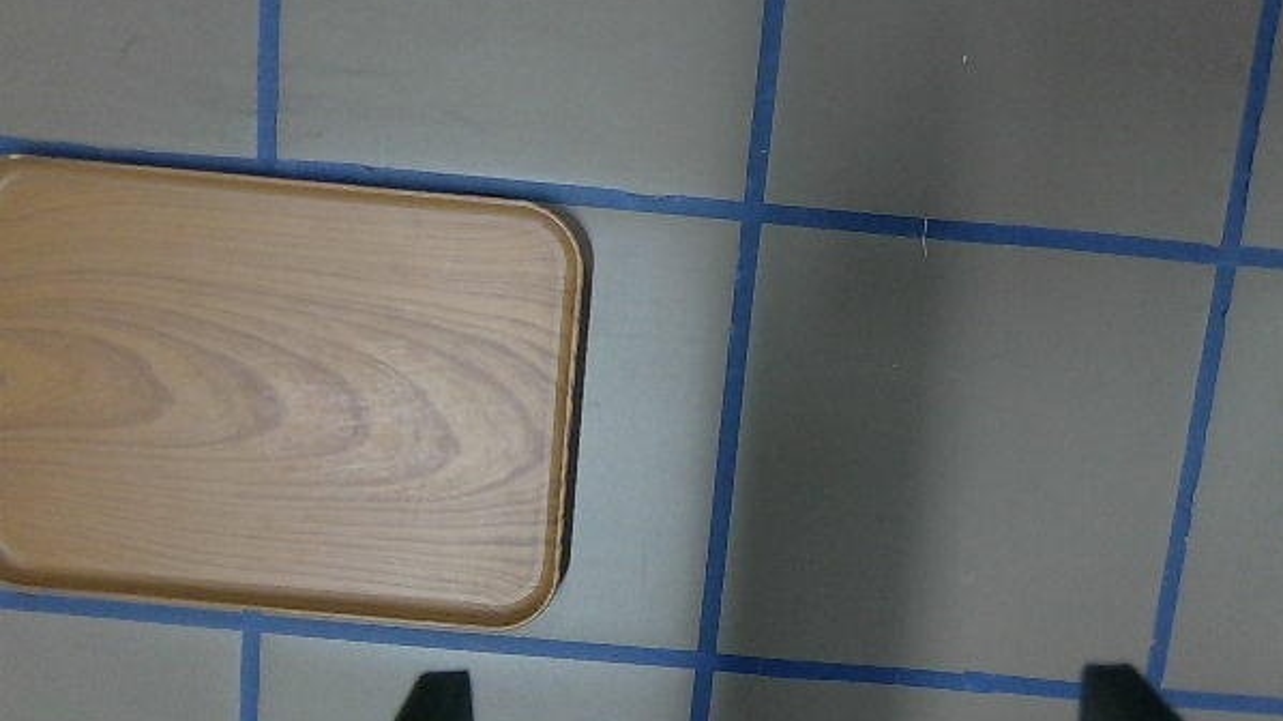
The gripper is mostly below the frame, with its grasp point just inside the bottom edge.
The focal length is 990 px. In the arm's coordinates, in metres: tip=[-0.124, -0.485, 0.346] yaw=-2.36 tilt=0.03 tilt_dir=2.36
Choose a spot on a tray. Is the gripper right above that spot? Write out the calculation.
Tray: at (282, 387)
Where the gripper would land: (717, 354)
Error right in the picture ≈ -0.222 m
Error up in the picture ≈ -0.015 m
Picture right, in the arm's axes = (cos(yaw), sin(yaw)) = (cos(-2.36), sin(-2.36)) = (-0.710, -0.704)
Picture up, in the arm's axes = (-sin(yaw), cos(yaw)) = (0.704, -0.710)
Move = error right × picture right + error up × picture up = -0.222 × (-0.710, -0.704) + (-0.015) × (0.704, -0.710) = (0.147, 0.167) m
Target = tip + move = (-0.124, -0.485) + (0.147, 0.167) = (0.023, -0.318) m
Length of the move = √(0.147² + 0.167²) = 0.222 m
Lined up (within 0.02 m)? 0.222 ≥ 0.02, so no
